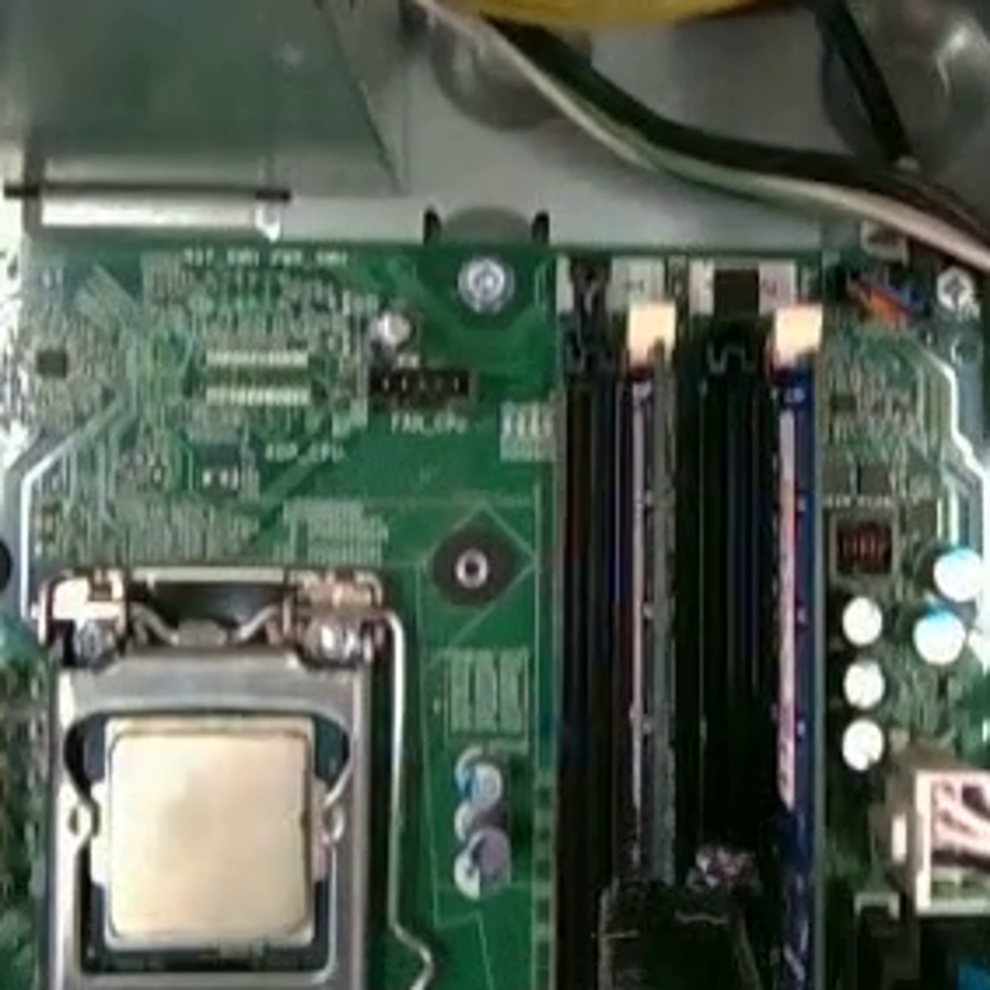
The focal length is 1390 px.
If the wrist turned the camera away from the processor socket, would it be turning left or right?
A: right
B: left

A

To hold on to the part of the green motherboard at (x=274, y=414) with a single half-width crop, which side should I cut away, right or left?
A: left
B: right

B

